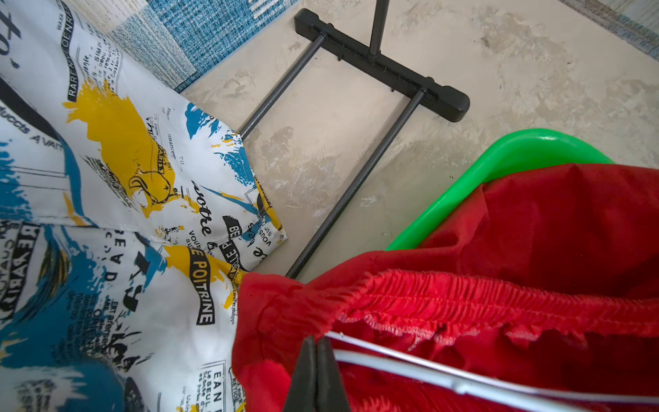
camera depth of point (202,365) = 7.5 inches
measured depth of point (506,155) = 9.4 inches
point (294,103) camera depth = 13.4 inches
